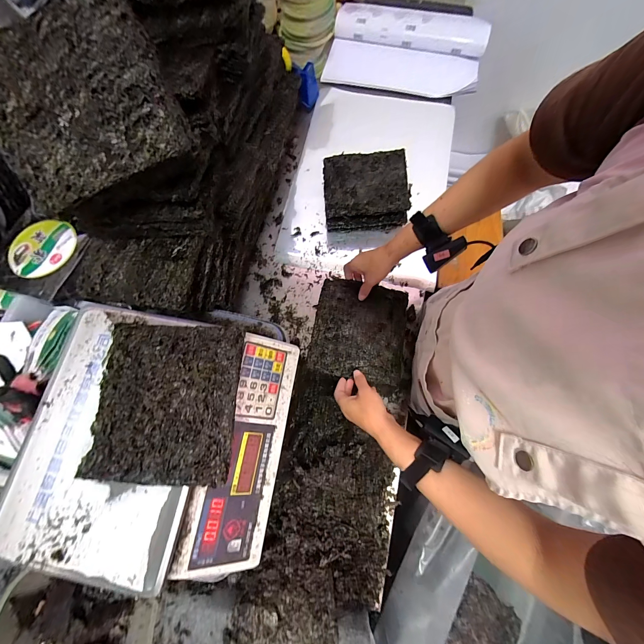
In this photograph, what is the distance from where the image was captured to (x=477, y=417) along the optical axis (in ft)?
0.86

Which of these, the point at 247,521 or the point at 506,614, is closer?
the point at 247,521

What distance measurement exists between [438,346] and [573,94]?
29.4cm

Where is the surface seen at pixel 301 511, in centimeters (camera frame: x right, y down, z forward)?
(-4.1, 37.1, 54.9)

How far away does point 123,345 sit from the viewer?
1.233 ft

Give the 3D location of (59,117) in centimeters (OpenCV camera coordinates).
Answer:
(-30.3, -23.6, 32.3)

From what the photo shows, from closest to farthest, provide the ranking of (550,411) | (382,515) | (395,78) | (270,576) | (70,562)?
1. (550,411)
2. (70,562)
3. (270,576)
4. (382,515)
5. (395,78)

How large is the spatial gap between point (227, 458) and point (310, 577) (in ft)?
1.22

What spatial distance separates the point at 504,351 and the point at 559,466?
0.09m

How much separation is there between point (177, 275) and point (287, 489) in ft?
1.48

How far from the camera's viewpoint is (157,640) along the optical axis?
483 millimetres

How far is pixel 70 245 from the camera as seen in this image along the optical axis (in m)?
0.59

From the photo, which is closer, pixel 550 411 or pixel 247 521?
pixel 550 411

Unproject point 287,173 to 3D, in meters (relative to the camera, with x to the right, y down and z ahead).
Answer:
(-0.103, -0.438, 0.827)

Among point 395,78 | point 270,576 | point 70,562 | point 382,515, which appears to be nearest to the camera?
point 70,562

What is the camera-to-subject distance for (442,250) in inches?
18.18

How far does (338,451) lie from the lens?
54.5cm

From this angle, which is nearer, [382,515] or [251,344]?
[251,344]

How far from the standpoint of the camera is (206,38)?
1.527ft

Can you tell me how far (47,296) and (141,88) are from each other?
0.48 meters

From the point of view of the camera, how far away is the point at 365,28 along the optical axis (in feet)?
3.22

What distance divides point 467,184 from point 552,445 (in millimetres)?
359

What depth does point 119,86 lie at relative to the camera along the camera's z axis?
31.9 centimetres
